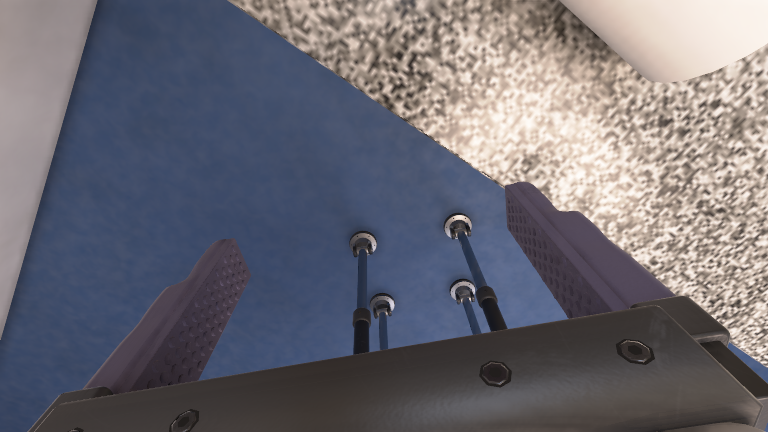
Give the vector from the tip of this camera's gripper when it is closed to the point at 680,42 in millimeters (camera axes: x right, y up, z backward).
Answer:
(121, 74, 10)

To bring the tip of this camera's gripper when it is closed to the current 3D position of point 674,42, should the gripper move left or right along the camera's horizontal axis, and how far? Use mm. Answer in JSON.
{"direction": "right", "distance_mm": 119}

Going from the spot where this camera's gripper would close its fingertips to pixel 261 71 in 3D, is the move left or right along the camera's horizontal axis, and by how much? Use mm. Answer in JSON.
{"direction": "left", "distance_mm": 344}

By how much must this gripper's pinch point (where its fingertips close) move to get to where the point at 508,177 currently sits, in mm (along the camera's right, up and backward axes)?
(85, 31, -81)

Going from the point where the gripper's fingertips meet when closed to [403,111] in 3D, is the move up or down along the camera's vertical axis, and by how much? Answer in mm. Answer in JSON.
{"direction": "up", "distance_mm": 68}

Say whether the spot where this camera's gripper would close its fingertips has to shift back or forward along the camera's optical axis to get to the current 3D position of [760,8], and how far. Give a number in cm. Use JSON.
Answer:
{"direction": "back", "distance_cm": 2.6}

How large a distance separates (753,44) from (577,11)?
63mm

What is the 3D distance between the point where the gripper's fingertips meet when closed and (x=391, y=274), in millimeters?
1238

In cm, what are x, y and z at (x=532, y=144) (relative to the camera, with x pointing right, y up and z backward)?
(9.1, 4.4, -22.4)

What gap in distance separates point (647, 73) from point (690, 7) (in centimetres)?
4.0

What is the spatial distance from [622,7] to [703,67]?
4.2 centimetres

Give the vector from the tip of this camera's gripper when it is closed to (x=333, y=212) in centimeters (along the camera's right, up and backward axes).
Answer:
(-16.7, 1.9, -109.8)

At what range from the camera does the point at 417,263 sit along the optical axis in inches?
53.24

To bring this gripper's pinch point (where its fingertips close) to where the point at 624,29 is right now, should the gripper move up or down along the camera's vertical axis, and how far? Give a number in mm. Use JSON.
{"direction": "up", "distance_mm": 83}

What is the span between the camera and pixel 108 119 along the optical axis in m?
1.093

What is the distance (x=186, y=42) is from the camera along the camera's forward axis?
1.007 metres

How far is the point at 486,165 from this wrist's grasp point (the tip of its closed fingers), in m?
0.111

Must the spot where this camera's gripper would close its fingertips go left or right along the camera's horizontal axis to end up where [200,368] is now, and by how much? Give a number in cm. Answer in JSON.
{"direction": "left", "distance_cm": 5.1}

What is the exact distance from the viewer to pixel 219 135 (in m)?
1.123

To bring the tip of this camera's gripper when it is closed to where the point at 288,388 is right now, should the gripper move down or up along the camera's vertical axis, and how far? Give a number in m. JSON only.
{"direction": "down", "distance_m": 0.022}
